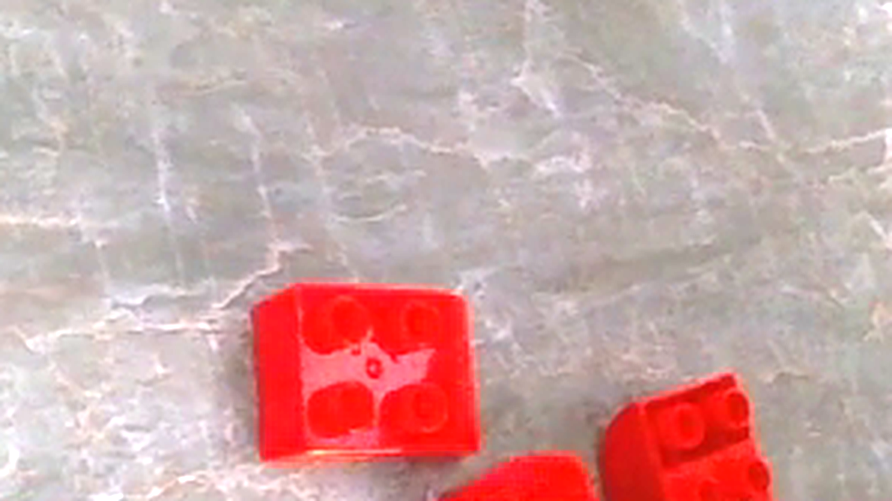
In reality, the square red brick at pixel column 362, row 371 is 4.4 cm wide.
